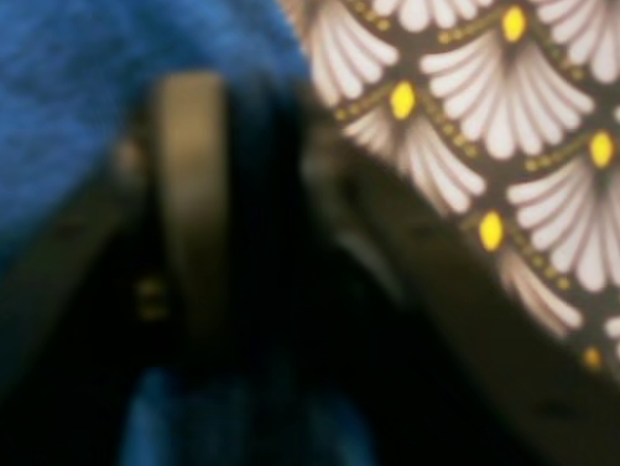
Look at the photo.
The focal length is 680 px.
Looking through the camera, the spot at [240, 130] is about 0.107m away.
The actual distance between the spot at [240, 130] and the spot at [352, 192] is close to 0.025m.
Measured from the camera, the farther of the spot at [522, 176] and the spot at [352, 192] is the spot at [522, 176].
